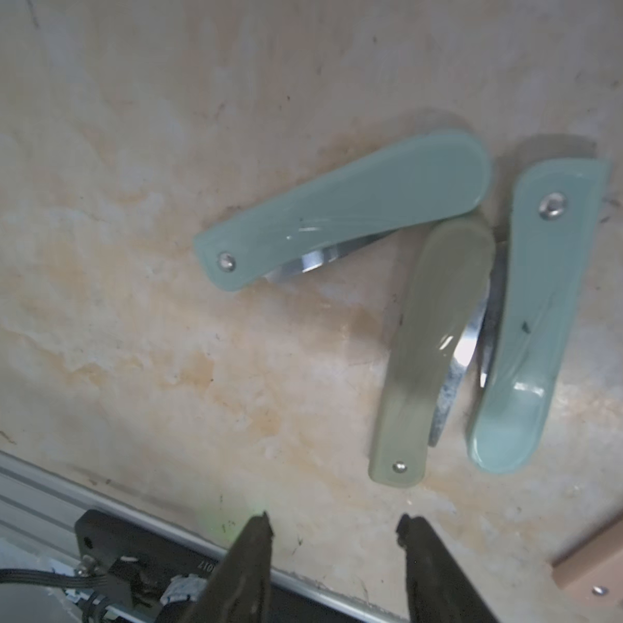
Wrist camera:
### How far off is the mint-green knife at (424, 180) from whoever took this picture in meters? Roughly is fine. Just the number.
0.10

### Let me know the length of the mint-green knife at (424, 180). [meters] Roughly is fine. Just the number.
0.10

